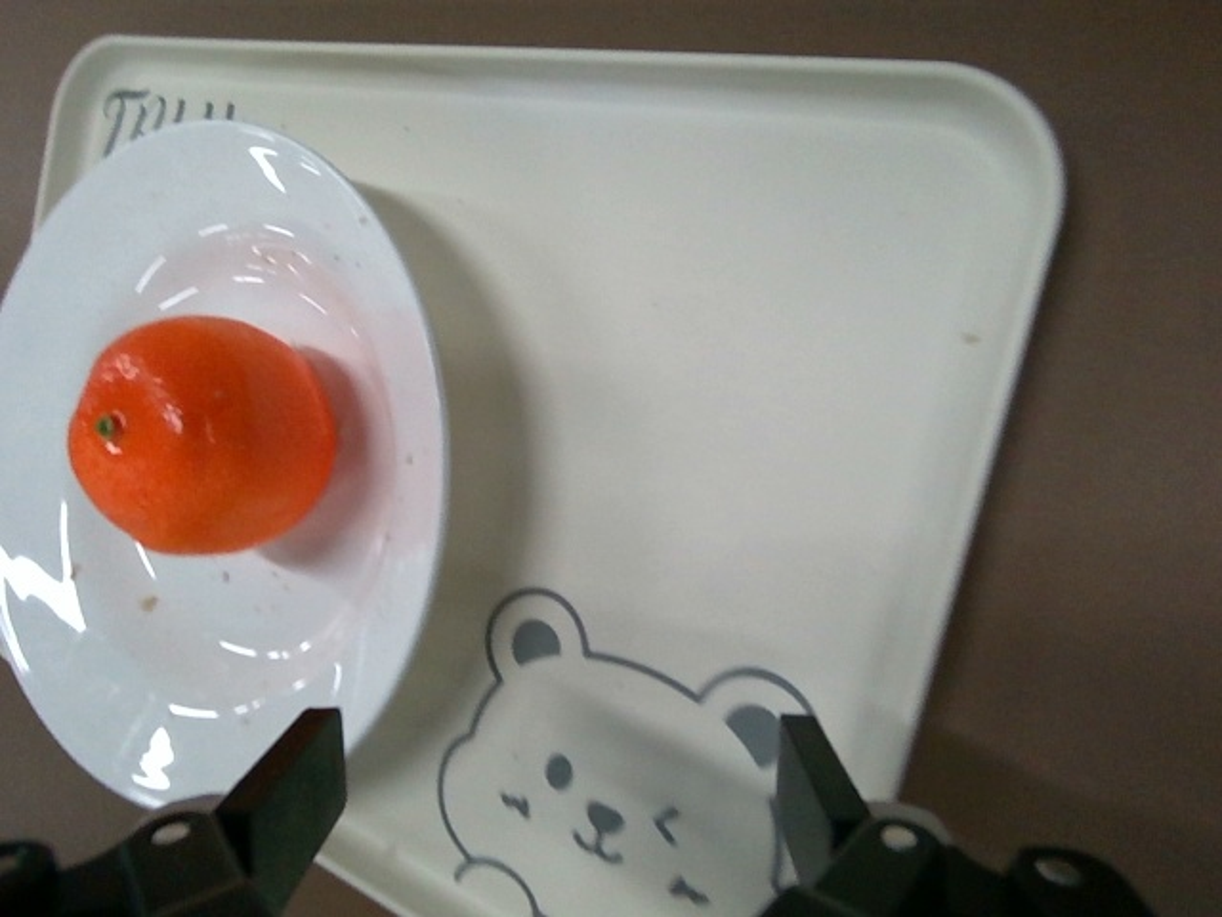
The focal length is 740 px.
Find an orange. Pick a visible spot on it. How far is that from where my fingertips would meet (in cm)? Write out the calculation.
Where the fingertips would meet: pixel (567, 730), depth ≈ 16.4 cm
Orange: pixel (201, 428), depth ≈ 20.6 cm
Ahead = object depth − fingertip depth = 20.6 − 16.4 = 4.2 cm
Right of the fingertips ≈ -10.5 cm
Down from the fingertips ≈ -6.9 cm
Total distance = √(ahead² + right² + down²) = √(4.2² + (-10.5)² + (-6.9)²) = 13.2 cm
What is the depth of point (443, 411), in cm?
20.9
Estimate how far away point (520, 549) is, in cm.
22.8
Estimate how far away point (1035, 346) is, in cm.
17.3
